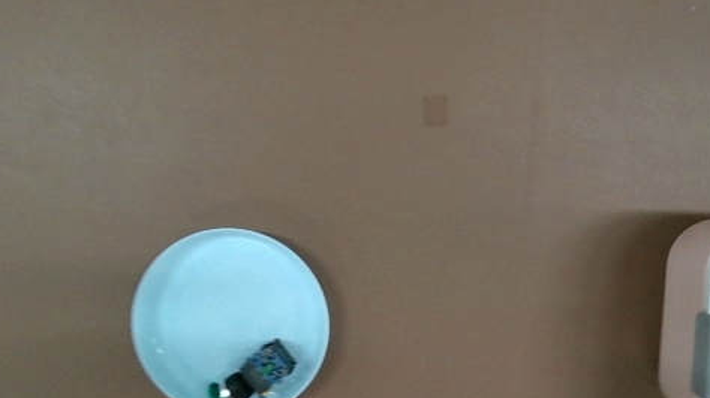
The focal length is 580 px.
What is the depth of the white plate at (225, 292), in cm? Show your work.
Actual size ≈ 18.6 cm
Opposite edges: (132, 324), (328, 324)
Size in the image = 328 - 132 = 196 px
Depth = focal length × actual size / size in the image = 580 × 18.6 / 196 = 55.0 cm
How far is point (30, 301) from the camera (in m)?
0.56
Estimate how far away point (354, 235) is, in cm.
56.2
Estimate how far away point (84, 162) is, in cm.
55.1
